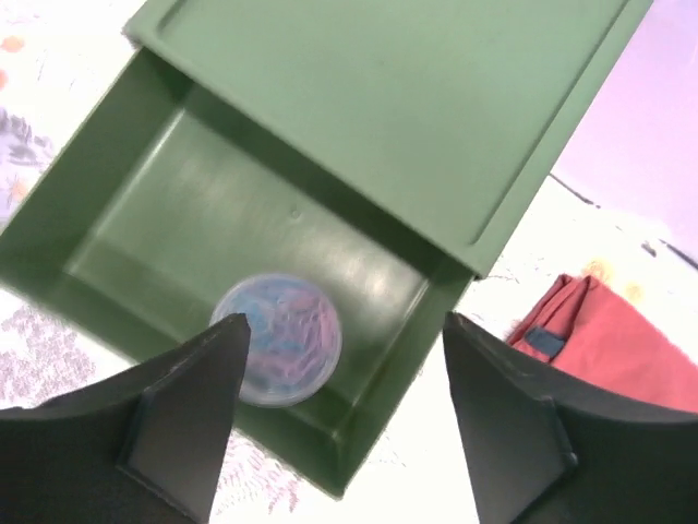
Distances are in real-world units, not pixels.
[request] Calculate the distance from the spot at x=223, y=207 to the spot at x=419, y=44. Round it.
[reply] I get 13 cm.
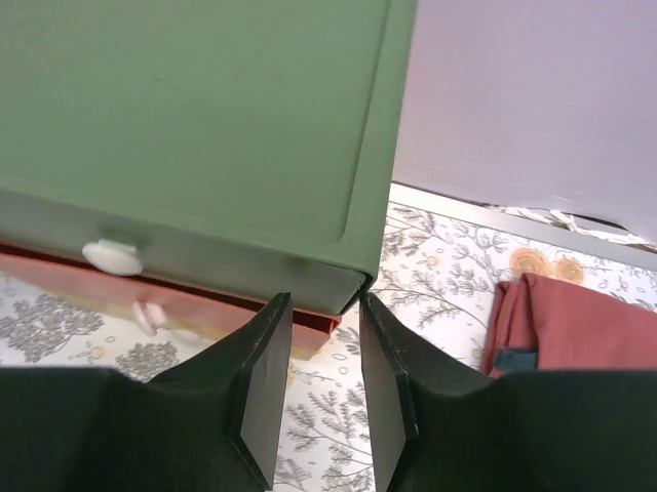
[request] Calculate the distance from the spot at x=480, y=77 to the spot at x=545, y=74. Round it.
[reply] I get 4 cm.
